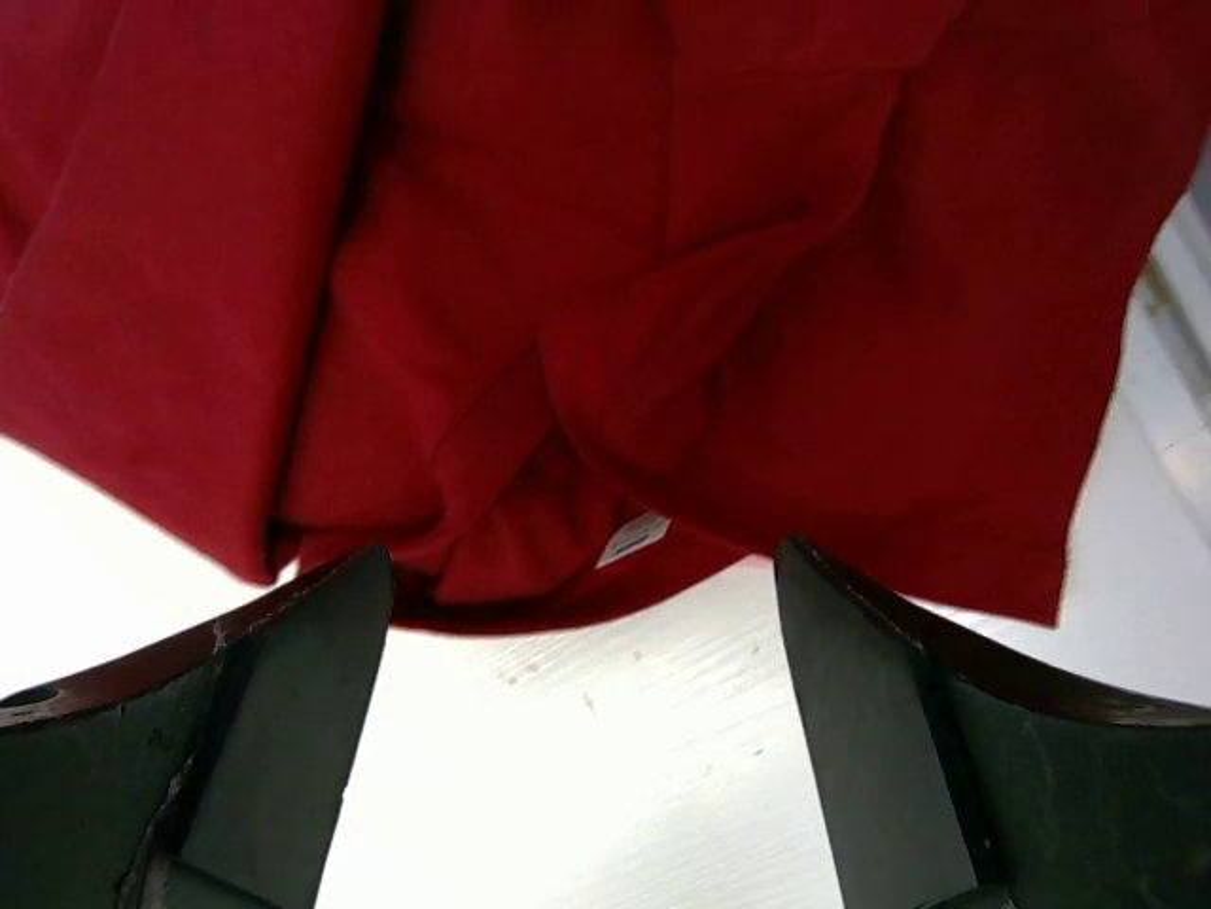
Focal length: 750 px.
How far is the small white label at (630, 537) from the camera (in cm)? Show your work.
True span ≈ 2.3 cm
Edge pixels: (602, 552), (668, 519)
Span in the image = √((668 − 602)² + (552 − 519)²) = 74 px
Depth = focal length × true span / span in the image = 750 × 2.3 / 74 = 23.3 cm
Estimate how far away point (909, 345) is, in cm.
21.3
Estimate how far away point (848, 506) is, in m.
0.23
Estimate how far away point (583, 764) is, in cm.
27.9
